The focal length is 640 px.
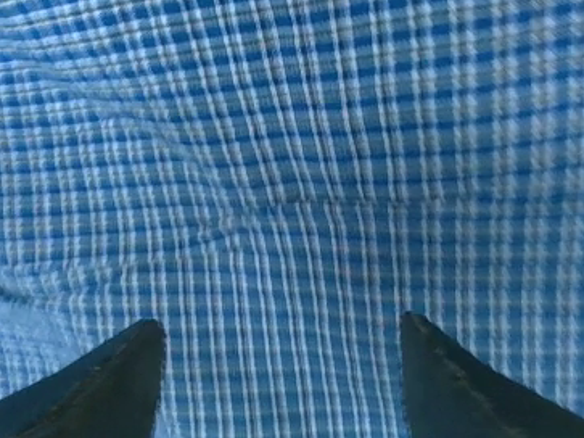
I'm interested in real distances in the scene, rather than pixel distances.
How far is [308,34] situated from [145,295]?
104 millimetres

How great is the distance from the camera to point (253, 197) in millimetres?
194

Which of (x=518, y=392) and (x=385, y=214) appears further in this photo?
(x=385, y=214)

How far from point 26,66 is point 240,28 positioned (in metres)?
0.077

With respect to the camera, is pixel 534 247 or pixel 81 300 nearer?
pixel 534 247

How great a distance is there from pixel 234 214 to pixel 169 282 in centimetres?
3.6

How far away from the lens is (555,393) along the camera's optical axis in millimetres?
178

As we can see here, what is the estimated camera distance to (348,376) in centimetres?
20.1

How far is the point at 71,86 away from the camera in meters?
0.203

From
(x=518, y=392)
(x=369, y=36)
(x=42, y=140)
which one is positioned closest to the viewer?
(x=518, y=392)

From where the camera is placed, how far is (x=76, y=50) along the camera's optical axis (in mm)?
197

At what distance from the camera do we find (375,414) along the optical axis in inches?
7.98

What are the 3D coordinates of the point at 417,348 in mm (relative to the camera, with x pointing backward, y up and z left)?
(-124, -26, -25)

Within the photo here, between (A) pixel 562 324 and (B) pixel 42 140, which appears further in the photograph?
(B) pixel 42 140

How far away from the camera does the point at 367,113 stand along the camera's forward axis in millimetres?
173

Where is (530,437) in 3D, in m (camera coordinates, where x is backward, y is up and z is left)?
(-0.076, -0.027, -0.029)

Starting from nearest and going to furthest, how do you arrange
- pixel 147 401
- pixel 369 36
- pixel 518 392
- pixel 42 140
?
pixel 518 392 → pixel 147 401 → pixel 369 36 → pixel 42 140

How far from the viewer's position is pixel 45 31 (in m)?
0.198

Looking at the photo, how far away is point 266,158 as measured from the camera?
0.188 meters

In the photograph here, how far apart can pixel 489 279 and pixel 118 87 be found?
4.87 inches

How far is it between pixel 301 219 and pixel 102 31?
8.1cm

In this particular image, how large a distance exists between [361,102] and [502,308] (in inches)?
2.72

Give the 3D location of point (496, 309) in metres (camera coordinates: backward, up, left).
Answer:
(-0.177, -0.026, -0.057)
